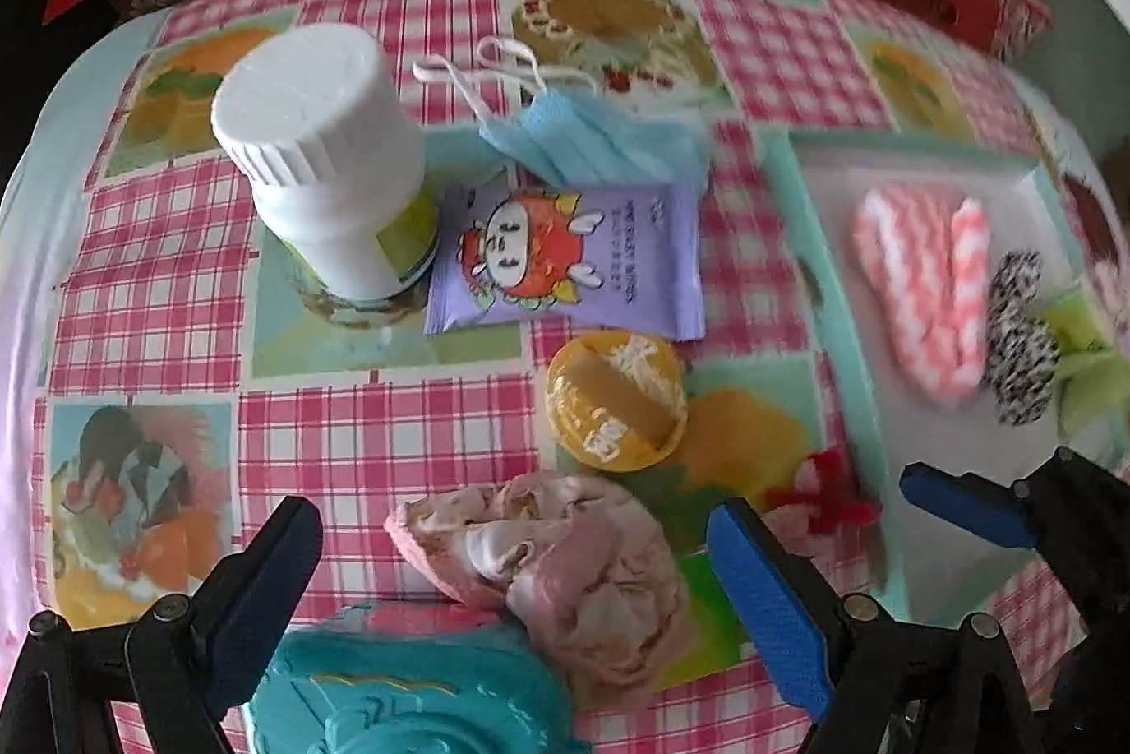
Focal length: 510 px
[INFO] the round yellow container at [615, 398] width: 5.1 centimetres.
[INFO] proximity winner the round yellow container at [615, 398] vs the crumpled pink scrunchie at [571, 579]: The crumpled pink scrunchie.
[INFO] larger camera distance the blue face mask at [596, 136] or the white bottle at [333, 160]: The blue face mask.
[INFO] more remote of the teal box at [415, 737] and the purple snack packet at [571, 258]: The purple snack packet.
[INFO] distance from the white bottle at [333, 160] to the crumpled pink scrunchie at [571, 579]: 12.6 centimetres.
